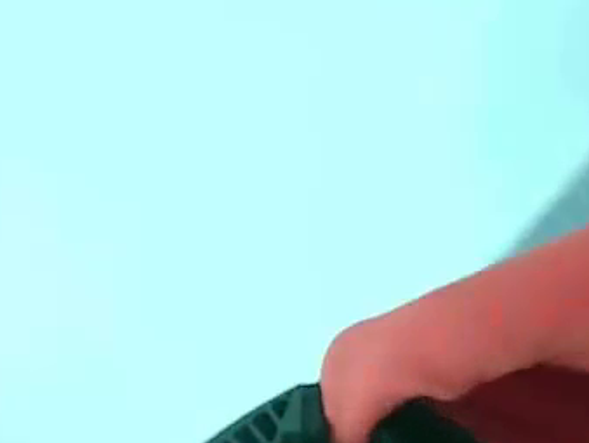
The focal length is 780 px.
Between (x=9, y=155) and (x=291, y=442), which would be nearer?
(x=291, y=442)

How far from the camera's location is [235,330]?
1.803 ft

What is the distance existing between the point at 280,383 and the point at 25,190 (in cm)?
21.9

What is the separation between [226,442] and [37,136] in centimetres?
39.0

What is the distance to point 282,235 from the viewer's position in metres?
0.522

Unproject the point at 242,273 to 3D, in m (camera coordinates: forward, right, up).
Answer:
(0.530, -0.035, -0.035)

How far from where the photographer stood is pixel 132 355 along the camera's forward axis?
1.788 feet

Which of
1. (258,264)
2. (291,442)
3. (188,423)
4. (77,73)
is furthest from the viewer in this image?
(188,423)

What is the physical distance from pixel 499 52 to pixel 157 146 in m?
0.221

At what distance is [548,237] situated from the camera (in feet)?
1.701

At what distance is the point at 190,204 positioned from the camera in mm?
502

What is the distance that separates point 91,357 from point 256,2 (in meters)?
0.256

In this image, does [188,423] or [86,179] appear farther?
[188,423]

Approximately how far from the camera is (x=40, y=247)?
1.644 feet

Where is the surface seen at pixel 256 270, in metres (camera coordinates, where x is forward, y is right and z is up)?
(0.530, -0.025, -0.033)

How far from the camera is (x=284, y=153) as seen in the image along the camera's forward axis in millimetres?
498

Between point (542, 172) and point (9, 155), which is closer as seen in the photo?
point (9, 155)

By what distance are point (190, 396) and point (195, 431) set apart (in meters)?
0.033

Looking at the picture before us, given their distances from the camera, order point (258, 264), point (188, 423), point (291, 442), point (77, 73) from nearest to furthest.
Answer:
point (291, 442) → point (77, 73) → point (258, 264) → point (188, 423)

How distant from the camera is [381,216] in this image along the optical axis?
0.528 metres

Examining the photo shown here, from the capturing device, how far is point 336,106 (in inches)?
19.37

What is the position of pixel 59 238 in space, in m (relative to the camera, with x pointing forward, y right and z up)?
(0.500, -0.142, -0.011)

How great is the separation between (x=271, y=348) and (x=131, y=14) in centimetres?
24.2
